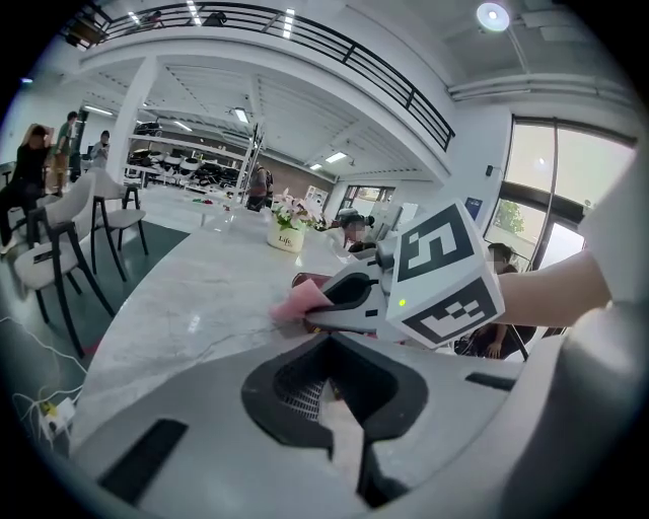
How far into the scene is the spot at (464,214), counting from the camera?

0.075m

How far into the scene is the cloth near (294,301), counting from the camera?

0.173m

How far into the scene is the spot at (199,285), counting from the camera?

0.212m

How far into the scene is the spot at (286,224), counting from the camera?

0.464m

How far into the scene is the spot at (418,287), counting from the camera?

0.079m

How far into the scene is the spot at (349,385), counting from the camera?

0.080m

